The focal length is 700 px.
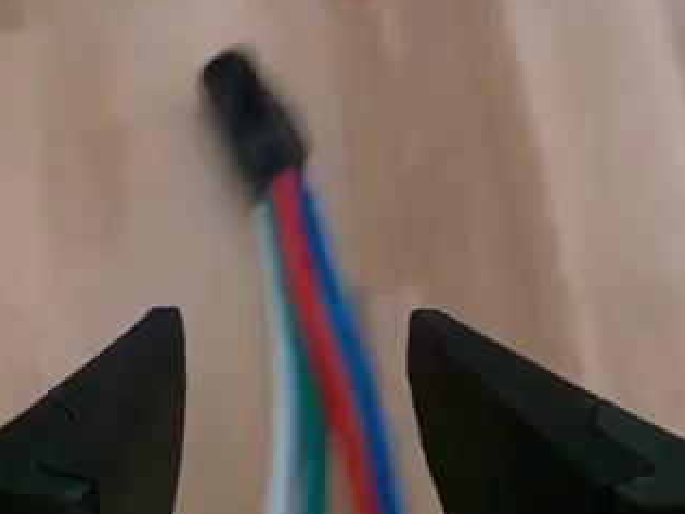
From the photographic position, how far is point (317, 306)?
0.17 metres

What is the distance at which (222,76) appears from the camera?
16.7 centimetres

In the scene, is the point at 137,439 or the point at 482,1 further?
the point at 482,1

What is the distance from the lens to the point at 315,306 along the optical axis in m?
0.17

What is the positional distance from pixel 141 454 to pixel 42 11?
5.30 inches

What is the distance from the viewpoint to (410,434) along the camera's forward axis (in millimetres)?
169

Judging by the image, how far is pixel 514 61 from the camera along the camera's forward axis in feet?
0.65

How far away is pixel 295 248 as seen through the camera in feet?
0.54

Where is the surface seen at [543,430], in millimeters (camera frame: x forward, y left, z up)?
(72, -19, -17)

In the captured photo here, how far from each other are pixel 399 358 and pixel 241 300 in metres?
0.04

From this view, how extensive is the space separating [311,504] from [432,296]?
0.185 feet

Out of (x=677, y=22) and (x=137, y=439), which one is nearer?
(x=137, y=439)

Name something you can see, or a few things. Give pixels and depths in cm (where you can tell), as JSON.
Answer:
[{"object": "cables", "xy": [291, 230]}, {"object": "black end cap", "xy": [250, 120], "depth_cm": 16.5}]

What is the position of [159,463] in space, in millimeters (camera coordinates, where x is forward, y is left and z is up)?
(78, 21, -23)

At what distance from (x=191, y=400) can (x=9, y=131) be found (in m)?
0.07

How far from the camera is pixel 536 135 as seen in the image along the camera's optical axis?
0.639 feet

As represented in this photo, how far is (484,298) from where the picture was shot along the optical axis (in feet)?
0.59

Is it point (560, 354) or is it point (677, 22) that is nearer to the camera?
point (560, 354)
